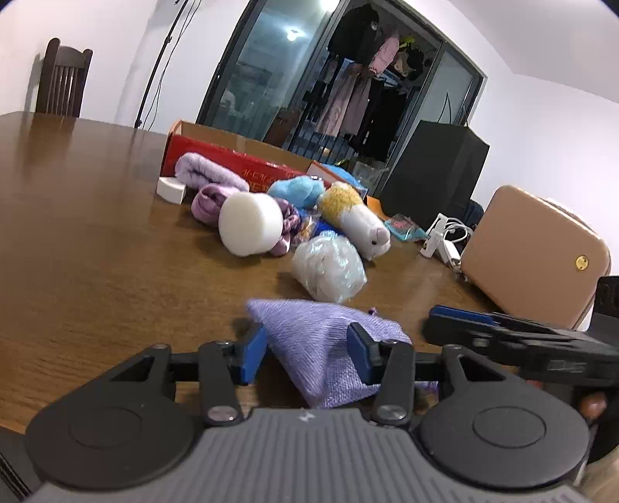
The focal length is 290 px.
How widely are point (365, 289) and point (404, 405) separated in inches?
10.33

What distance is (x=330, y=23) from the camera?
164.3 cm

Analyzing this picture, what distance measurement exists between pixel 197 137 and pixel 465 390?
605 millimetres

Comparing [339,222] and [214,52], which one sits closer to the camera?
[339,222]

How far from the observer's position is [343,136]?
345.5cm

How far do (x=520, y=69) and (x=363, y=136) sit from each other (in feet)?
7.18

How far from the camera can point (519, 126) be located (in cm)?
213.0

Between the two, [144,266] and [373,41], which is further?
[373,41]

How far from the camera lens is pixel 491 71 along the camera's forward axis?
2104 mm

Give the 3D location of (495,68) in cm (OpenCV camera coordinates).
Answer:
(198.7, -203.1, 208.8)

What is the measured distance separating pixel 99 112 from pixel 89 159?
1406 mm

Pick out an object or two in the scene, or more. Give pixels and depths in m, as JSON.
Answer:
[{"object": "white foam cylinder", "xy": [249, 222], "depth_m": 0.253}, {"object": "white-and-yellow plush toy", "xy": [357, 216], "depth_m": 0.374}, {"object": "blue plush", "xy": [298, 190], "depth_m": 0.367}, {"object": "wooden desk", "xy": [96, 252], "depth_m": 0.182}, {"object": "lilac cloth", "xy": [325, 348], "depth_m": 0.147}, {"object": "tan case", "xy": [533, 247], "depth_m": 0.414}]

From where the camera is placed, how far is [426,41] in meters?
2.15

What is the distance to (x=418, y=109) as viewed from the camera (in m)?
2.25

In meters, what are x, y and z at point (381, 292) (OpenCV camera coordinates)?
(0.085, 0.038, 0.332)

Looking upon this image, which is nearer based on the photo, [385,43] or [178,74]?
[178,74]

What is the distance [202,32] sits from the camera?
4.434 ft

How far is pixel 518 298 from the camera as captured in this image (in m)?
0.42
